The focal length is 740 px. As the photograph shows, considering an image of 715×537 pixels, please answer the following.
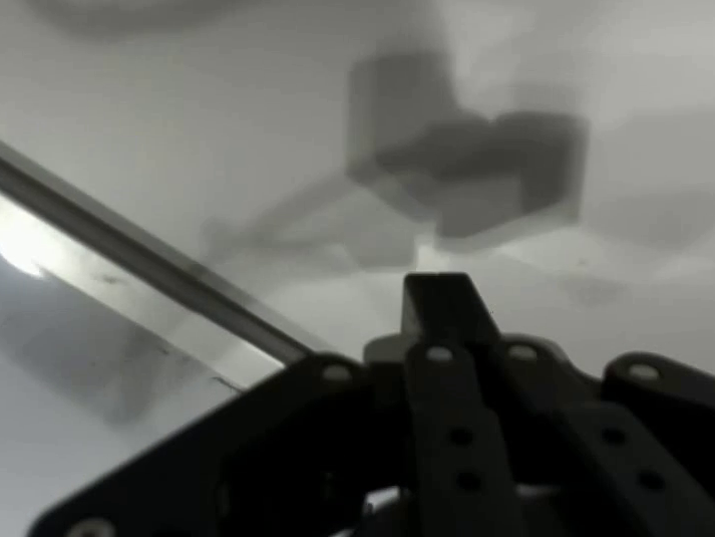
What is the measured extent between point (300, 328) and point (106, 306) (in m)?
0.051

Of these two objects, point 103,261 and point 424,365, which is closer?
point 424,365

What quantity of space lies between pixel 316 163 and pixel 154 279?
5.1cm

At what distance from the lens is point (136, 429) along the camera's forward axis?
202 millimetres

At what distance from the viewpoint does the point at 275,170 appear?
180 mm

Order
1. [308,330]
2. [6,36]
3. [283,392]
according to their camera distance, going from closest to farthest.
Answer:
[283,392] < [6,36] < [308,330]

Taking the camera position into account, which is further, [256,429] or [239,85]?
[239,85]

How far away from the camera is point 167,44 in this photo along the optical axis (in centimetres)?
17.0

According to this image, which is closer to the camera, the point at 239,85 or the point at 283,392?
the point at 283,392

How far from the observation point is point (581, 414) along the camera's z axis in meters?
0.106

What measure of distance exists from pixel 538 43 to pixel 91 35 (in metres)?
0.106

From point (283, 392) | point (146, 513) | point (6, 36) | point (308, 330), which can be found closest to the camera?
point (146, 513)

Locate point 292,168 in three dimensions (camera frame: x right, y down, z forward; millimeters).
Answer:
(-16, -25, 181)

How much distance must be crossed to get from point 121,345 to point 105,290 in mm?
16

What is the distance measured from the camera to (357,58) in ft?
0.575

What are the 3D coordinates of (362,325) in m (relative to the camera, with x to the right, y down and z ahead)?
(0.001, 0.015, 0.197)

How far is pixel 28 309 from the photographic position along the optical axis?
0.186 metres

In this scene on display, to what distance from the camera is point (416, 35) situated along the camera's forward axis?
17.5 centimetres

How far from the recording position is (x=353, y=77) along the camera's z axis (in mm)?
177

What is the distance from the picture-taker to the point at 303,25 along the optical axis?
172mm

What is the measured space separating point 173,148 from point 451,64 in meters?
0.070

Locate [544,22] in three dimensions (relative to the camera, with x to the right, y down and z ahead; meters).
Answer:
(0.044, -0.059, 0.177)
